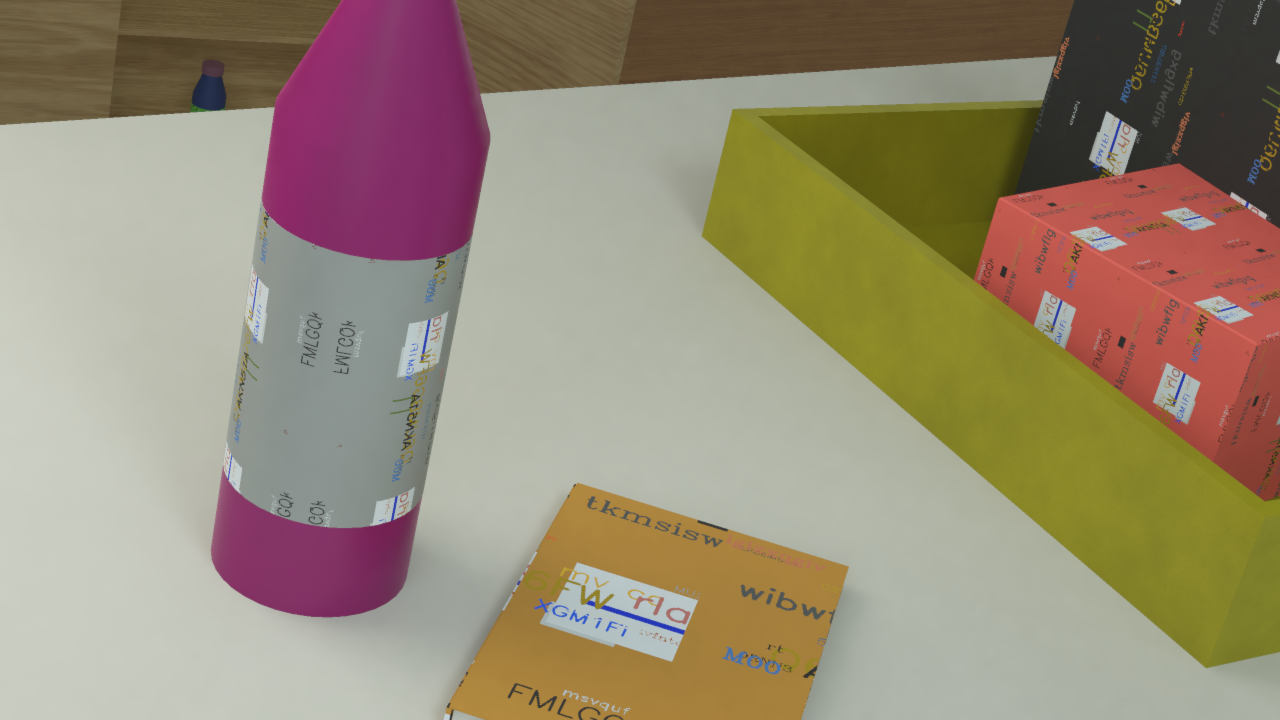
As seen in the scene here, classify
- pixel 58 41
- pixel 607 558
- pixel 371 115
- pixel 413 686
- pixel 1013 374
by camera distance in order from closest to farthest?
pixel 371 115 → pixel 413 686 → pixel 607 558 → pixel 1013 374 → pixel 58 41

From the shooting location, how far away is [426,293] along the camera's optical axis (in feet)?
2.629

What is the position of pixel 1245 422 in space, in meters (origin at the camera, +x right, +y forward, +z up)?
(0.274, 1.034, -0.028)

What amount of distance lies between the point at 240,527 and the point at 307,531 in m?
0.029

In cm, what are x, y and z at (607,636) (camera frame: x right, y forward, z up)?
(-1.2, 86.2, -10.4)

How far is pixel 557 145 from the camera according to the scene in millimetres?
1307

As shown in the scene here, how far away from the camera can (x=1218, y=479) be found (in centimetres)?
93.9

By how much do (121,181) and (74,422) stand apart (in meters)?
0.240

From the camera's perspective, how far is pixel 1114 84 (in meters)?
1.228

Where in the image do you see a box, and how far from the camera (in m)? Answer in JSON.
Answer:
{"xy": [1156, 302], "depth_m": 1.039}

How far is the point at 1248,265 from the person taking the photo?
108.4 centimetres

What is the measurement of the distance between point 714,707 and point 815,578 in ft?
0.362

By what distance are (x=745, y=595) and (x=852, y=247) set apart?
273 millimetres

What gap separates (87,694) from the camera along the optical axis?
30.90 inches

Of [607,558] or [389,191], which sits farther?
[607,558]

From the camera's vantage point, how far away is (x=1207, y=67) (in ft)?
3.840

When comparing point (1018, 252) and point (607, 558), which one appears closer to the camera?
point (607, 558)

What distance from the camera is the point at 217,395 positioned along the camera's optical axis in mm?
981
